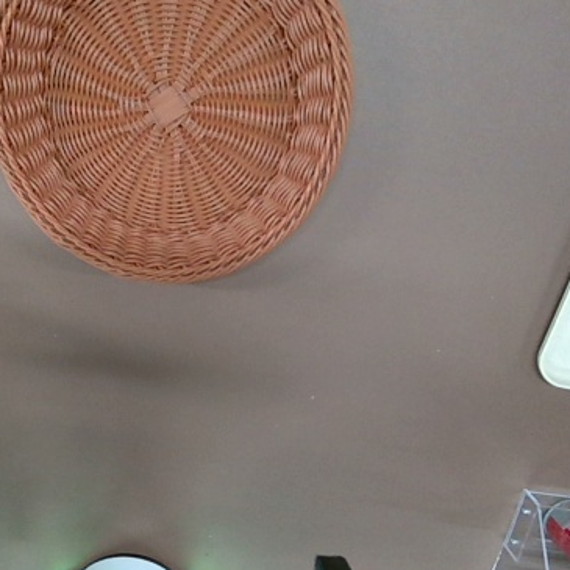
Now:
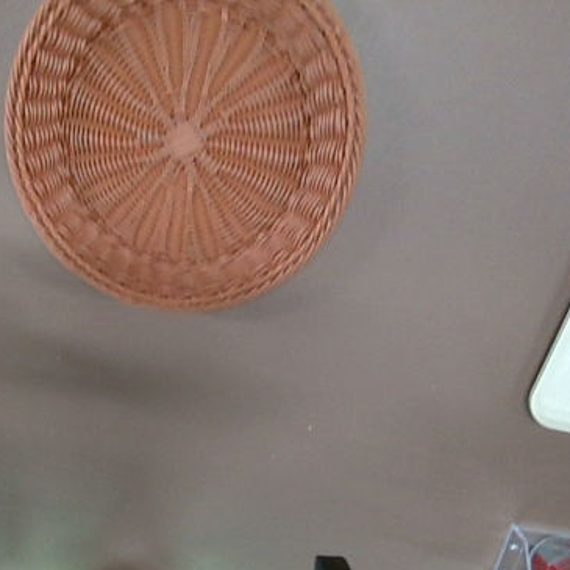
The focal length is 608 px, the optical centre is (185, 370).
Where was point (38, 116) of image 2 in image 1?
[18, 89]
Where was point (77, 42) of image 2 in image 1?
[53, 10]
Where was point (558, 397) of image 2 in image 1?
[568, 356]
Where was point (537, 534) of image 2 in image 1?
[552, 498]
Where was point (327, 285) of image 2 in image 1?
[323, 249]
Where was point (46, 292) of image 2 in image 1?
[38, 270]
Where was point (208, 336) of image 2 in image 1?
[204, 308]
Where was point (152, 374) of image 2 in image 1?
[149, 348]
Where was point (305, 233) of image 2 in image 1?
[296, 196]
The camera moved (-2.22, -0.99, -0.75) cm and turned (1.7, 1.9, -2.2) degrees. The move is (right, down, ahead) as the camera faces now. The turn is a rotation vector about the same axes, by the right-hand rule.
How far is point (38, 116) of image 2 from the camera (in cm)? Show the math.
Same point in image 1: (18, 89)
Lens distortion: small
Without the rotation = (18, 89) rotated by (-1.7, -1.9, 2.2) degrees = (9, 102)
Shift in x = 9 - 38 = -29 px
Pixels from centre = 9 - 185 = -176 px
Depth = (focal length · move right - pixels from centre · move ahead) / shift = (608 · (-2.22) - (-176) · (-0.75)) / (-29) = (-1349.76 - 132) / (-29) = -1481.76 / (-29) = 51.1 cm
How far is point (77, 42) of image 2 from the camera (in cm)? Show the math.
Same point in image 1: (53, 10)
Lens distortion: small
Without the rotation = (53, 10) rotated by (-1.7, -1.9, 2.2) degrees = (48, 26)
Shift in x = 48 - 77 = -29 px
Pixels from centre = 48 - 185 = -137 px
Depth = (focal length · move right - pixels from centre · move ahead) / shift = (608 · (-2.22) - (-137) · (-0.75)) / (-29) = (-1349.76 - 102.75) / (-29) = -1452.51 / (-29) = 50.1 cm
